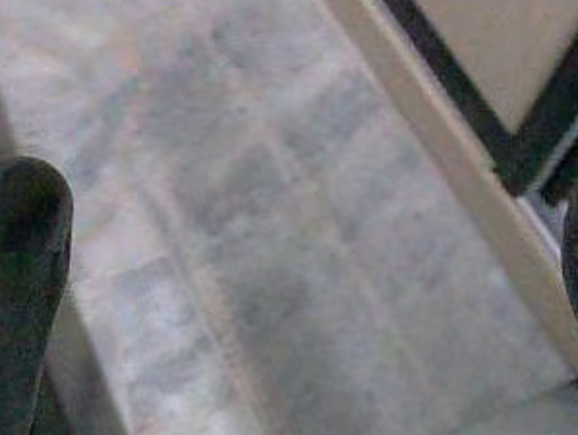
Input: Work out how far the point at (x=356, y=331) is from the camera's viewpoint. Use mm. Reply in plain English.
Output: The camera is separated from the point at (x=356, y=331) by 797 millimeters.
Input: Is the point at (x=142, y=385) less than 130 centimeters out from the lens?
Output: Yes
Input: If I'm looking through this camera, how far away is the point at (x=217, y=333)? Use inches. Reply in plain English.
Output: The depth of the point at (x=217, y=333) is 31.1 inches.
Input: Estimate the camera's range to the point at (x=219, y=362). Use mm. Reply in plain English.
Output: From the viewpoint of this photo, the point at (x=219, y=362) is 780 millimeters away.
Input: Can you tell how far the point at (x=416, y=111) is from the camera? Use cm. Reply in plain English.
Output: The range from the camera to the point at (x=416, y=111) is 86.3 centimeters.
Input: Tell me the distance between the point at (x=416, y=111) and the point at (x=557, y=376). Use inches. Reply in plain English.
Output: The 3D distance between the point at (x=416, y=111) and the point at (x=557, y=376) comes to 12.1 inches.
